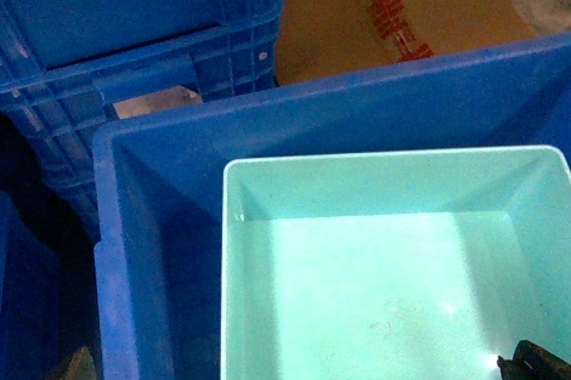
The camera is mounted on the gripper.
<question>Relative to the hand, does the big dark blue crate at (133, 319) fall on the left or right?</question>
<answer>Left.</answer>
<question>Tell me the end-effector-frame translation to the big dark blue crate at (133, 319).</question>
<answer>Left 93 mm, down 136 mm and forward 191 mm.</answer>
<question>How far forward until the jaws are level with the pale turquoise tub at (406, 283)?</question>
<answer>About 351 mm.</answer>
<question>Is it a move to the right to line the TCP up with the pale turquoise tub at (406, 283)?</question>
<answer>Yes.</answer>
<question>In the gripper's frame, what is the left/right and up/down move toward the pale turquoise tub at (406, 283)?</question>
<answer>Right 144 mm and down 214 mm.</answer>
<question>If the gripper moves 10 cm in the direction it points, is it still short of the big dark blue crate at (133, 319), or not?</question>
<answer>Yes.</answer>
